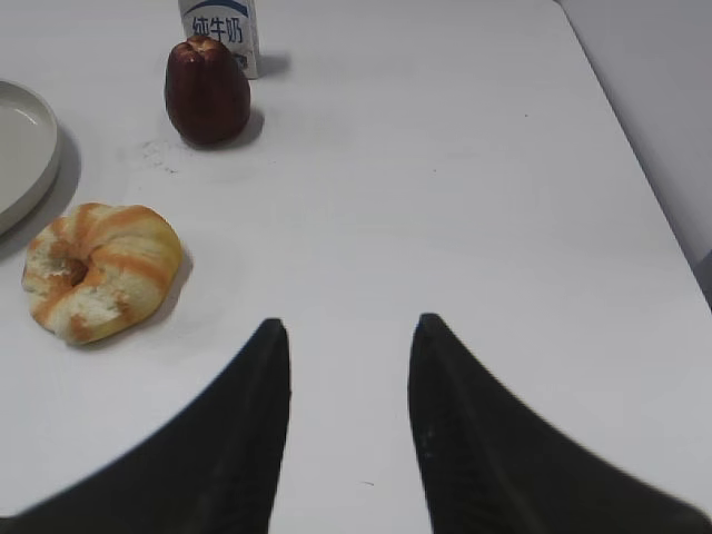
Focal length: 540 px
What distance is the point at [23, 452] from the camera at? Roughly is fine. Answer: 30 centimeters
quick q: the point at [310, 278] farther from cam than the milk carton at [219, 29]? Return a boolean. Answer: False
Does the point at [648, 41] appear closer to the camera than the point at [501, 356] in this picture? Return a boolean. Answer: False
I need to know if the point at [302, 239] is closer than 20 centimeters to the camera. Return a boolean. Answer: False
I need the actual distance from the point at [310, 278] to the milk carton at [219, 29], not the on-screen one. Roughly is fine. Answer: 25 centimeters
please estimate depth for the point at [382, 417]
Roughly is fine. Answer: 32 centimeters
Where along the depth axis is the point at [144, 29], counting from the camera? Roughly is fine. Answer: 57 centimeters
